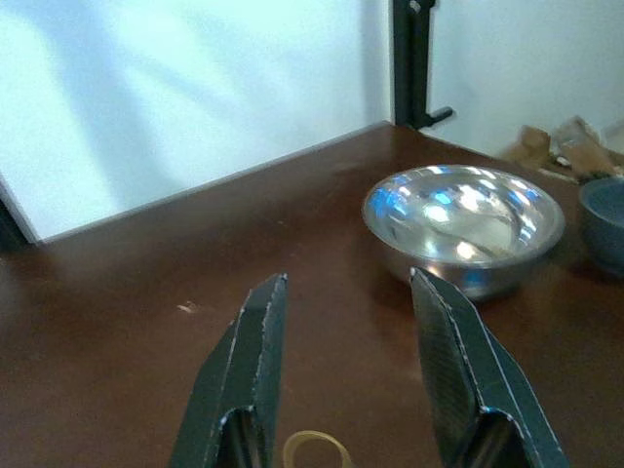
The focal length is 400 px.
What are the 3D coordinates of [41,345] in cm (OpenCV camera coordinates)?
(-25.8, 10.8, 36.8)

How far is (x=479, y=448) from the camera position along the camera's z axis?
0.227 feet

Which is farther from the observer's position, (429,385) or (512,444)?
(429,385)

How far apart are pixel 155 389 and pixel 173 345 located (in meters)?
0.045

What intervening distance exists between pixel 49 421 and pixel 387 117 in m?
1.042

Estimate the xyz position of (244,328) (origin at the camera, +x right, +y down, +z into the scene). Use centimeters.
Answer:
(-1.4, 2.0, 8.1)

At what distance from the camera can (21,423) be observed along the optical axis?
29.8cm

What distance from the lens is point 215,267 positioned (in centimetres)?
43.9

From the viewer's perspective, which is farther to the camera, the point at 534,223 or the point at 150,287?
the point at 150,287

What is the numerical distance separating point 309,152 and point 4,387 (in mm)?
523

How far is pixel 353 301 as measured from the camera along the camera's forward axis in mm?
363

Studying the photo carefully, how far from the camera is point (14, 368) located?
0.347 m

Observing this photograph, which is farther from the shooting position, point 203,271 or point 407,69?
point 407,69

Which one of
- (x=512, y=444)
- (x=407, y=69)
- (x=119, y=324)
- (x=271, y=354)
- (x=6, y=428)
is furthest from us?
(x=407, y=69)

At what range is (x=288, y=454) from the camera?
25.2 cm

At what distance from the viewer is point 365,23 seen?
38.17 inches

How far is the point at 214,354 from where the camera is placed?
0.076 m

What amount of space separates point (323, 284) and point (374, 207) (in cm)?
9.0

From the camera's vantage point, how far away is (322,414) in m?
0.273

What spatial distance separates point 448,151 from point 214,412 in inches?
25.29

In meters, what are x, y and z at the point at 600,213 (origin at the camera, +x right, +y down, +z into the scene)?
(0.268, -0.017, 0.368)

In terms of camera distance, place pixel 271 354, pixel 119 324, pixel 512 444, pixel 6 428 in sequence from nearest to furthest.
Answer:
pixel 512 444
pixel 271 354
pixel 6 428
pixel 119 324

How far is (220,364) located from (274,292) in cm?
2.4
